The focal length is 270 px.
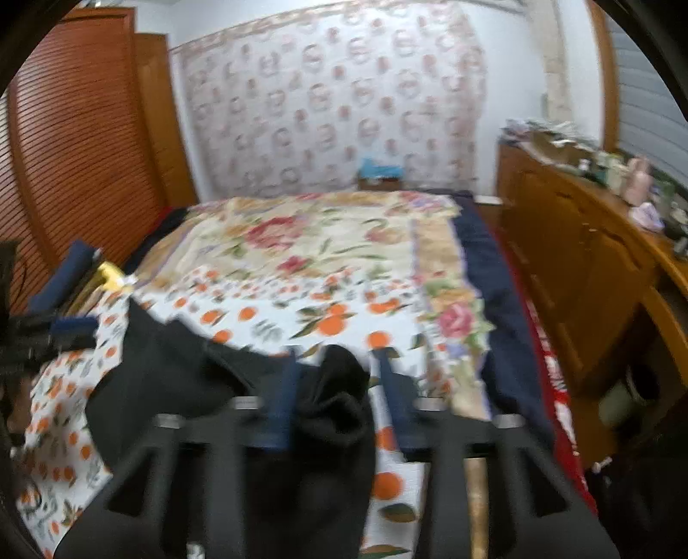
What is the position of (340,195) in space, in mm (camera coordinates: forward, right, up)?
(1266, 18, 445)

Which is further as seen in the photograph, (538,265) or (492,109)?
(492,109)

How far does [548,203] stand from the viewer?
996mm

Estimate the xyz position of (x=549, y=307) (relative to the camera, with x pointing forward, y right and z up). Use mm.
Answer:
(1046, 1107, -112)

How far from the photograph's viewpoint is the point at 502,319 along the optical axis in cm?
55.6

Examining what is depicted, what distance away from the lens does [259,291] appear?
0.708 m

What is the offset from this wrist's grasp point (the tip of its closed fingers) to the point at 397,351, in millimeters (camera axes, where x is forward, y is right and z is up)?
(96, 52, -22)

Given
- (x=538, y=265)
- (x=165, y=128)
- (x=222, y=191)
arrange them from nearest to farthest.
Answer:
(x=538, y=265) < (x=165, y=128) < (x=222, y=191)

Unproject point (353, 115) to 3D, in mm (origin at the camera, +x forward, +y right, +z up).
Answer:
(1594, 120, 1200)

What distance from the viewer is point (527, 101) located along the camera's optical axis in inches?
47.07

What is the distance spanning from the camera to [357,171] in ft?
6.075

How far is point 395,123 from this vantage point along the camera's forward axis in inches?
62.17

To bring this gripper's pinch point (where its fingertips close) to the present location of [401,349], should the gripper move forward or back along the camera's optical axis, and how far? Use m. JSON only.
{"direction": "forward", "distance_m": 0.096}

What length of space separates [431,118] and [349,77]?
2.087 ft

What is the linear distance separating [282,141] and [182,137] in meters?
0.924

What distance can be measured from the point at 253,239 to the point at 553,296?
1467mm

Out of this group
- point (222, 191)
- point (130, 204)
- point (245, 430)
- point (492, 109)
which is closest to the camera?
point (245, 430)

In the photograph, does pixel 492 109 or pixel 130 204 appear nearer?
pixel 130 204

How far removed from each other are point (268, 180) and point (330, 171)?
0.520 metres

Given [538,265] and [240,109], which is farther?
[240,109]

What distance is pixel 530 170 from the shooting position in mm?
1123

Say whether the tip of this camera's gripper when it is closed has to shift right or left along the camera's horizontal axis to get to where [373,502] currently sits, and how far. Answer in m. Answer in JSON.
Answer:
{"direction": "right", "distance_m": 0.023}

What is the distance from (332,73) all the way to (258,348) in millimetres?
1916

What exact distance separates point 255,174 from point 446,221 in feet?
5.295

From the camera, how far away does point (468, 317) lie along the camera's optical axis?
57.7 cm

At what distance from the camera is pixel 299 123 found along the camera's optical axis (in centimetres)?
166.7

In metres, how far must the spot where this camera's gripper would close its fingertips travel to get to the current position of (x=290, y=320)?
0.150
